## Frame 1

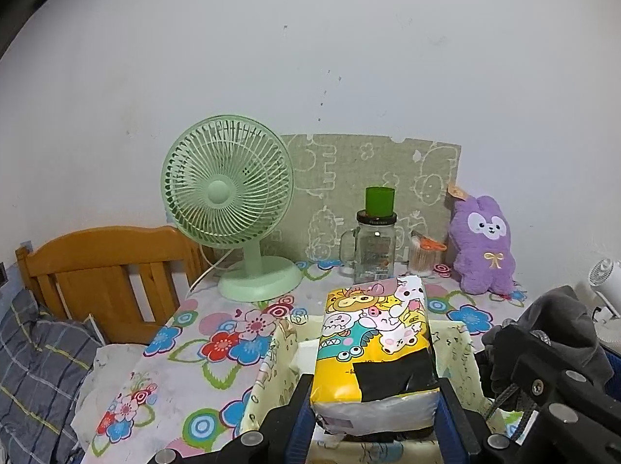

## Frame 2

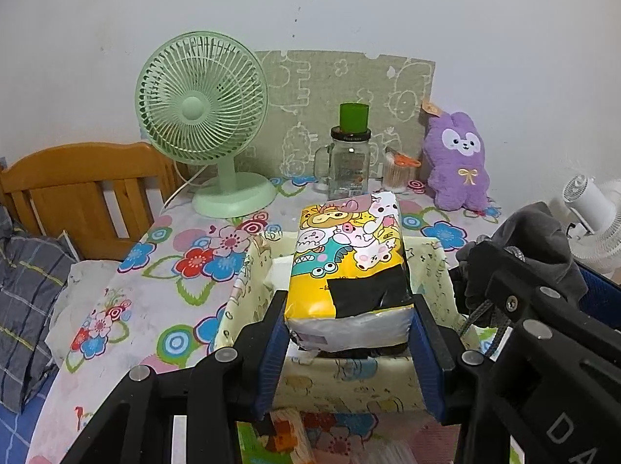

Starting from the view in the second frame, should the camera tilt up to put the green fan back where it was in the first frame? Yes.
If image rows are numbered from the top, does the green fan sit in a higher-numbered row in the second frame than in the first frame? No.
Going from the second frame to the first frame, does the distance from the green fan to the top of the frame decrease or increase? Increase.
